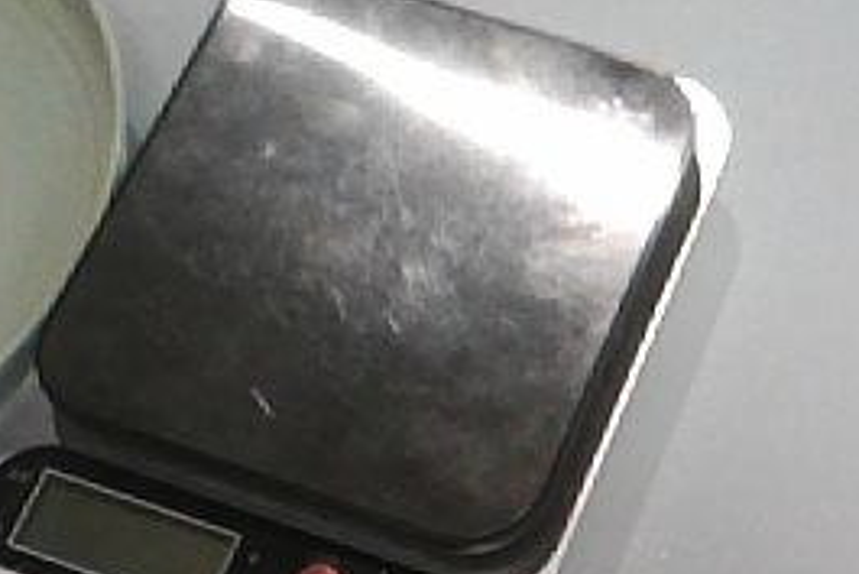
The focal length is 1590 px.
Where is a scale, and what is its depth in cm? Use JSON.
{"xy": [351, 325], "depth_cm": 39.4}
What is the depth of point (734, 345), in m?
0.43
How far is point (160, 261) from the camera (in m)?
0.40
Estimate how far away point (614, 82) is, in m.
0.42
